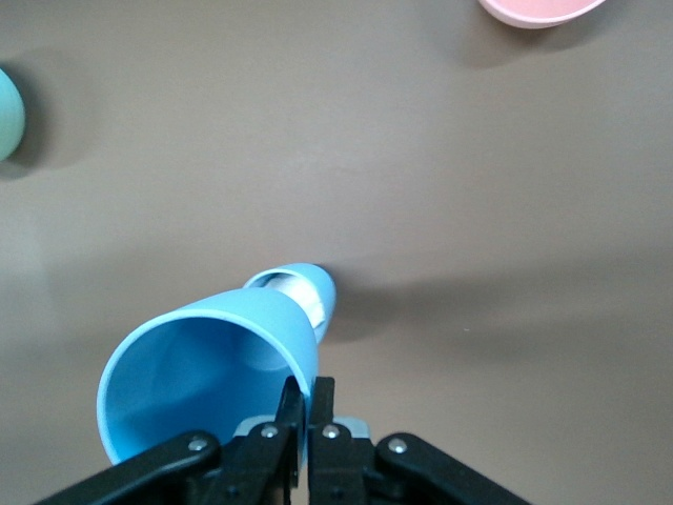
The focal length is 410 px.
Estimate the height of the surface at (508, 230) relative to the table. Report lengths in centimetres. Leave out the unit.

0.0

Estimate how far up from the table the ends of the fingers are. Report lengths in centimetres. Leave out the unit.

27.7

